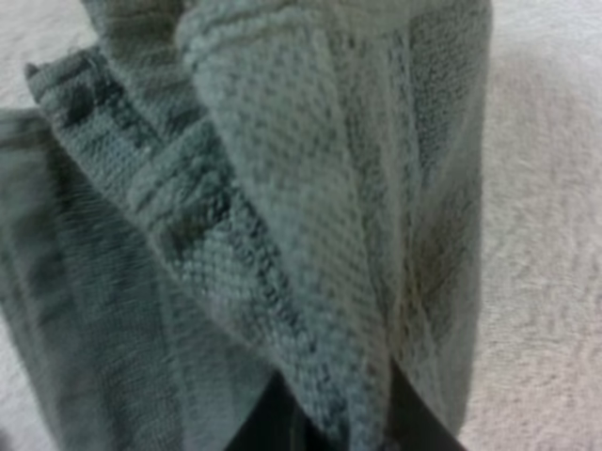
Prompt: Depth of the dark grey-green towel at pixel <310, 216> from the viewer (cm)? Reply in plain English.
Response: Roughly 7.2cm.

Prompt: In terms of depth, which comes first from the camera: the spot at pixel <148, 403> or the spot at pixel <557, 219>? Reply in plain English.
Response: The spot at pixel <148, 403> is in front.

Prompt: What distance separates the spot at pixel <484, 347> from the camera (cm)? Reply in plain English.
Response: Somewhere near 19.4cm.

